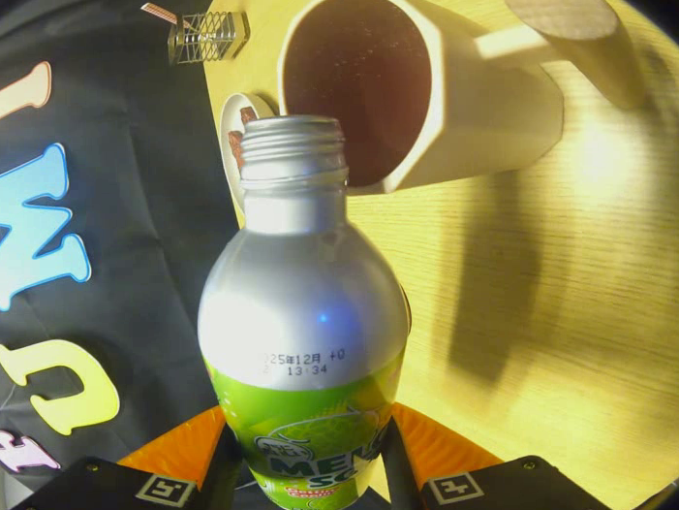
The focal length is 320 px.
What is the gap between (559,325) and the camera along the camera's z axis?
0.165 m

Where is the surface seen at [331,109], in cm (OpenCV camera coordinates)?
(-0.2, -8.3, 14.3)

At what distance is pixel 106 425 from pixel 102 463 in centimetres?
80.2

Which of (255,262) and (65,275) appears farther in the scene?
(65,275)

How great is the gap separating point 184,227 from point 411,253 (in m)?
0.530

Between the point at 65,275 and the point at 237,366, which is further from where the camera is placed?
the point at 65,275

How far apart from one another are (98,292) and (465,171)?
2.313 ft

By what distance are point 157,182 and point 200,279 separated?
0.262 metres

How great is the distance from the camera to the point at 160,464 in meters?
0.070

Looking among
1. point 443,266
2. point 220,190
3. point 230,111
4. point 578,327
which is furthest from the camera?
point 220,190

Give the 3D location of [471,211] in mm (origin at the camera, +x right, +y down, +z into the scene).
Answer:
(90, -35, 202)

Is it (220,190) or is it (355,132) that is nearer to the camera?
(355,132)

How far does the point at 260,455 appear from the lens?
9.2 centimetres

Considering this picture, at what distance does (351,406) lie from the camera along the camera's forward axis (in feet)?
0.269

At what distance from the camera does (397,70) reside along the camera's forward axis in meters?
0.143

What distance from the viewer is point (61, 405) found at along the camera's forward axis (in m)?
0.461

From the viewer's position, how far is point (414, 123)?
0.489ft

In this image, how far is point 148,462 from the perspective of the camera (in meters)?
0.069

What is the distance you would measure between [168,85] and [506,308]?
0.797 metres

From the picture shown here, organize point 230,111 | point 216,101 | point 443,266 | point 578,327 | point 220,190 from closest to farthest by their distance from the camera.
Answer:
point 578,327 → point 443,266 → point 230,111 → point 216,101 → point 220,190

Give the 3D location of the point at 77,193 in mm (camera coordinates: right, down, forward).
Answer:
(-547, -167, 492)

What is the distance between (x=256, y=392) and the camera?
76 mm

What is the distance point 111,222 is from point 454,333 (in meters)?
0.660
